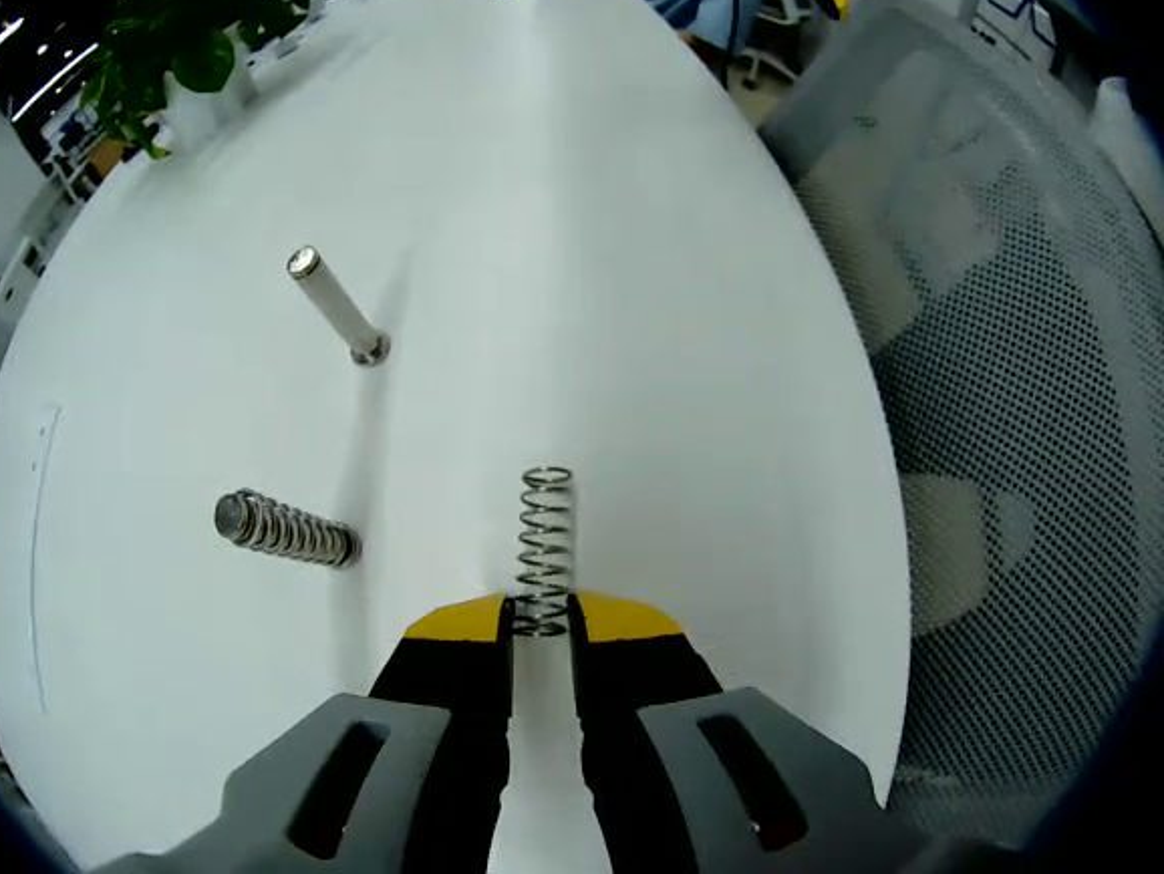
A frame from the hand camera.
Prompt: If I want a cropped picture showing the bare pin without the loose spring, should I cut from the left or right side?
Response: Right

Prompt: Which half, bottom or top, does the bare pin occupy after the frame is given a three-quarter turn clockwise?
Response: Bottom

